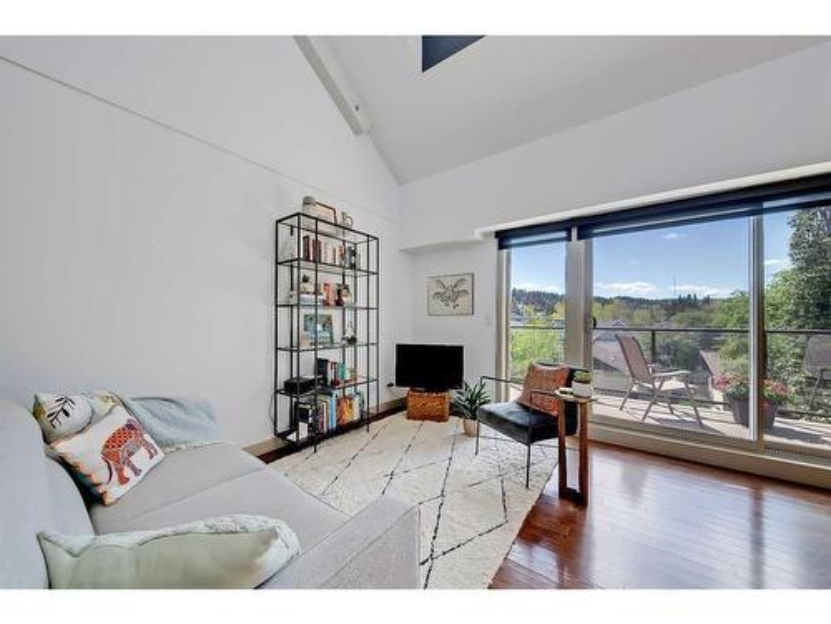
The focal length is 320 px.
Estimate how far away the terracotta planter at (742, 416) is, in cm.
253.1
